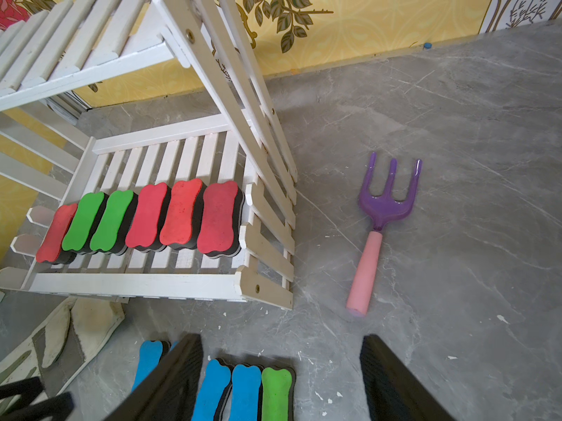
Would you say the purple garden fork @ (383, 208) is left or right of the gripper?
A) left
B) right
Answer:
B) right
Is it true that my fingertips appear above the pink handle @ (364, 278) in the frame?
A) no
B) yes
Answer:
A) no
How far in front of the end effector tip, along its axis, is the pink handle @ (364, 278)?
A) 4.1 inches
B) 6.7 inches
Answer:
B) 6.7 inches
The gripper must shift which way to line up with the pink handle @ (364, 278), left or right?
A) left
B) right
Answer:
B) right
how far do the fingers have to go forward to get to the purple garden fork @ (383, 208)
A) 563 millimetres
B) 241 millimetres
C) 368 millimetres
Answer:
B) 241 millimetres
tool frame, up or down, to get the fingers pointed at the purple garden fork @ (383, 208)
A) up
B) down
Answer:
B) down
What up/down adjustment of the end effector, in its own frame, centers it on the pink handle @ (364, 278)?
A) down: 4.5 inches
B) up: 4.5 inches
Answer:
A) down: 4.5 inches
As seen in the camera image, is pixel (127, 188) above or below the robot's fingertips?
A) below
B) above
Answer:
B) above
